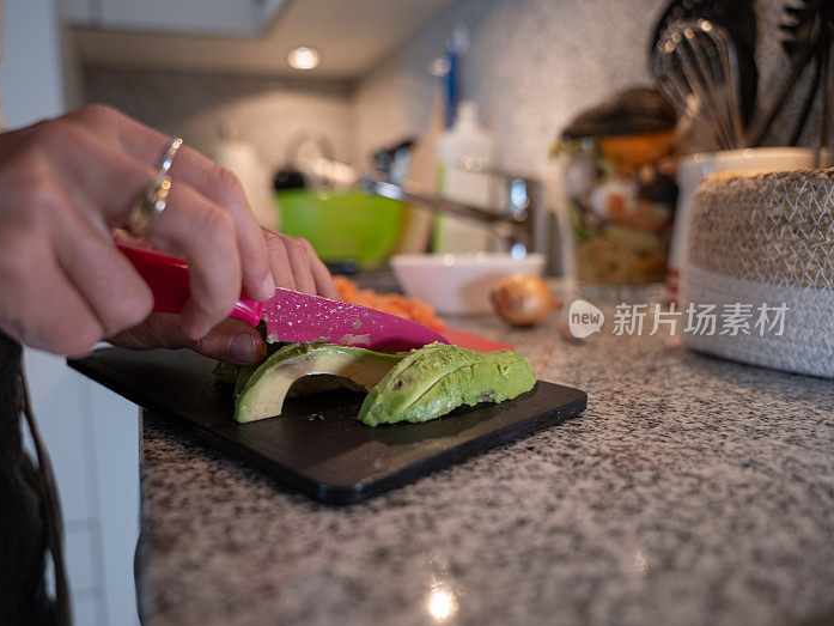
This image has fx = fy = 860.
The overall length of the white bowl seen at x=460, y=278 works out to 149 mm.
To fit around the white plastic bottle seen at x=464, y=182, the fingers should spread 73 mm.
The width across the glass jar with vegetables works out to 114 mm.
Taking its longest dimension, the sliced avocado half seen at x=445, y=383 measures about 102 mm.
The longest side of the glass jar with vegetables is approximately 196 mm.
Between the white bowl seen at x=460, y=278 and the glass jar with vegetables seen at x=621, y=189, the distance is 183 mm.
